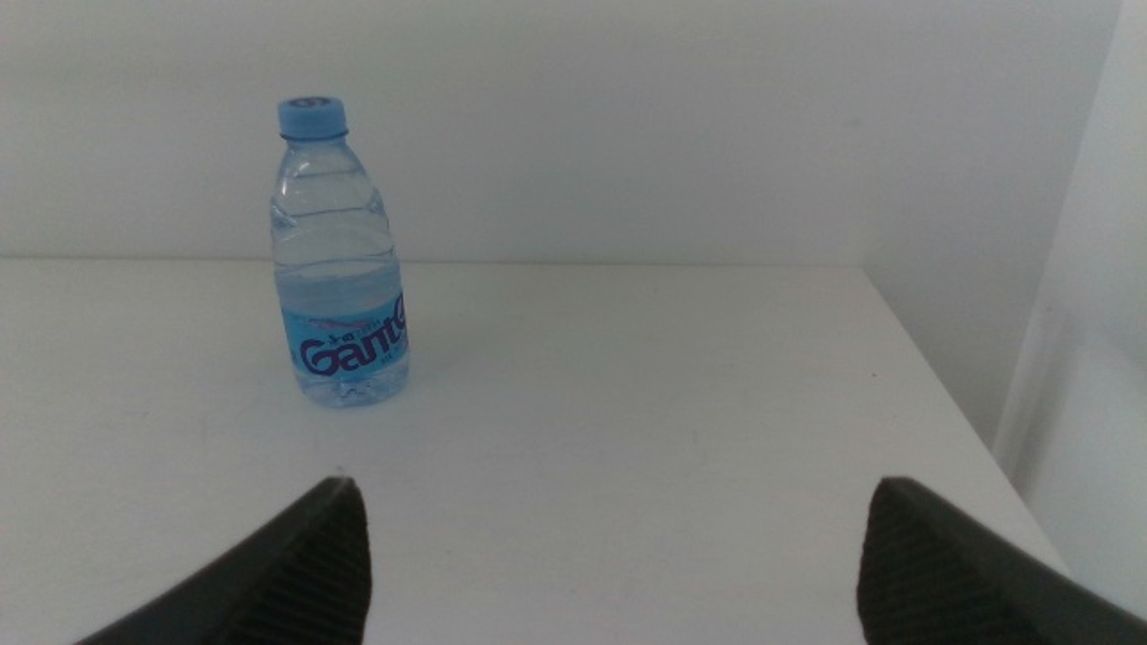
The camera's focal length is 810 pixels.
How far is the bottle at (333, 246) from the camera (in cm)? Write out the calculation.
Real size ≈ 16.6 cm
Endpoints: (313, 97), (355, 405)
Size in the image = √((355 − 313)² + (405 − 97)²) = 311 px
Distance = focal length × real size / size in the image = 810 × 16.6 / 311 = 43.2 cm
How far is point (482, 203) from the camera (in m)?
0.62
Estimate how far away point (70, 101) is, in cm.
59.3
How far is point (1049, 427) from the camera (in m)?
0.62
